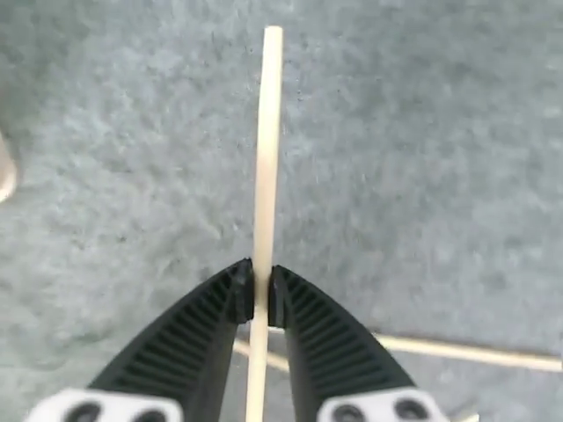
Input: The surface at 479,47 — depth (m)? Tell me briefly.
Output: From the lens, the surface at 479,47 is about 0.199 m away.
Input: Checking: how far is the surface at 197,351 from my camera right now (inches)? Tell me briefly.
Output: The distance between the lens and the surface at 197,351 is 3.6 in.
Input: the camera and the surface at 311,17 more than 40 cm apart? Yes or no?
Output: No.
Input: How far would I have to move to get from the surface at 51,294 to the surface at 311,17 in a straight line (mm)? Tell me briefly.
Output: A string stretched from the surface at 51,294 to the surface at 311,17 would measure 204 mm.
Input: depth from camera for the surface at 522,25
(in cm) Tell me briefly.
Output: From the lens, the surface at 522,25 is about 19.7 cm away.
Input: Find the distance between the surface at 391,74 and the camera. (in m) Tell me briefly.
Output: From where the picture was taken, the surface at 391,74 is about 0.200 m away.
